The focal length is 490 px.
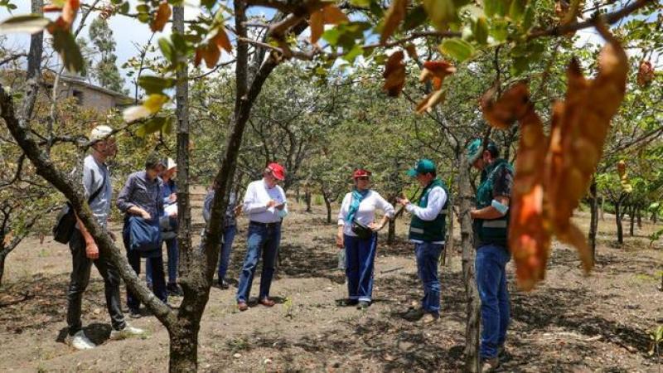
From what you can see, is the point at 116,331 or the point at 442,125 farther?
the point at 116,331

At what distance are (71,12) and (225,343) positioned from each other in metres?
4.55

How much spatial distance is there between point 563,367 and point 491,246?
1413 millimetres

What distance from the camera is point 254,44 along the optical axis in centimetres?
123

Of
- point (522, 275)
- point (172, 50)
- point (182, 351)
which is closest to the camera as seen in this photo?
point (522, 275)

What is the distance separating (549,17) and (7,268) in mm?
10524

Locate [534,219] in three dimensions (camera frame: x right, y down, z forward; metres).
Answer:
(0.21, 0.03, 0.51)

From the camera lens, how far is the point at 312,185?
16.8 metres

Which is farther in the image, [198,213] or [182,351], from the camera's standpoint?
[198,213]

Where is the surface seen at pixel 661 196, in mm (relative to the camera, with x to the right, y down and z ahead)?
(2905, 84, 4336)

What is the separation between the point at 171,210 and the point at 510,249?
6606 millimetres

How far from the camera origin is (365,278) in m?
6.46

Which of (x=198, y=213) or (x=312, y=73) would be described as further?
(x=198, y=213)

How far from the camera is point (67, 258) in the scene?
11.0 meters

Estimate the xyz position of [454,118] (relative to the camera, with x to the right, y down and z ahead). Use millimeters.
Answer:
(1979, -1099, 7926)

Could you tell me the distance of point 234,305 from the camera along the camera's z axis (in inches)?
261

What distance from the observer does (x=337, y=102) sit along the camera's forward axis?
1023 cm

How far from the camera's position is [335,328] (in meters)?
5.52

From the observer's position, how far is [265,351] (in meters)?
4.69

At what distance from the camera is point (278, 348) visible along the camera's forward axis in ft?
15.7

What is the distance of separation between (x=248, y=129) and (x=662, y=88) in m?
7.57

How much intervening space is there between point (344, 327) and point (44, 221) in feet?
19.1

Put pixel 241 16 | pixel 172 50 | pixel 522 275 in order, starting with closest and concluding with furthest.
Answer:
1. pixel 522 275
2. pixel 172 50
3. pixel 241 16
